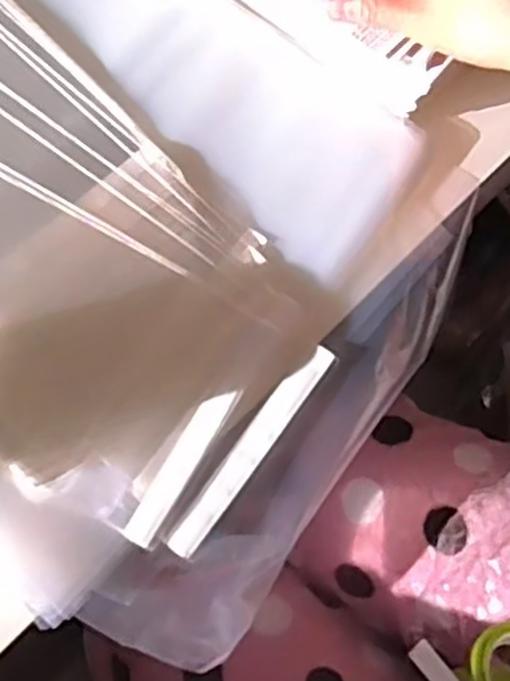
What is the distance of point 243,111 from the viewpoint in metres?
0.439

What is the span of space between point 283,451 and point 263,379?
36 millimetres

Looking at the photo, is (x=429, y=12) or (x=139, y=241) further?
(x=139, y=241)

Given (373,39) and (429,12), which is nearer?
(429,12)

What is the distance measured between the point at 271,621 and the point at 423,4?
0.348 metres

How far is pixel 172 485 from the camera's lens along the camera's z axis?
39.1cm

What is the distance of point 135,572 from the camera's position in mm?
389

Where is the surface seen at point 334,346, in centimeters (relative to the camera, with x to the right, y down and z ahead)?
(4.1, 0.2, 40.5)

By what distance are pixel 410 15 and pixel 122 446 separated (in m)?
0.246

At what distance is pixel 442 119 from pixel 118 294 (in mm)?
203

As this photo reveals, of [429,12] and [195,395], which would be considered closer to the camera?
[429,12]

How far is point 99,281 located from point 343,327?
0.420 ft

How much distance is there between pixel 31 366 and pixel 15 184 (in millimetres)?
95

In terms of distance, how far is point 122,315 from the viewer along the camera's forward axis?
1.324ft

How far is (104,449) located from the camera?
1.300 ft

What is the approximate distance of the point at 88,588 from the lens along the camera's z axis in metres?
0.382

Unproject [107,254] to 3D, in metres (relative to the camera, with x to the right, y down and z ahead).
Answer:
(-0.075, -0.045, 0.407)

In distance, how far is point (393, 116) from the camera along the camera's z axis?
0.428m

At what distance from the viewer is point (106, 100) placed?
1.400 ft

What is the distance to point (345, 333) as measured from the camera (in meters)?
0.415

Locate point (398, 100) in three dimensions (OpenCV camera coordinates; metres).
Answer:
(0.080, -0.134, 0.426)
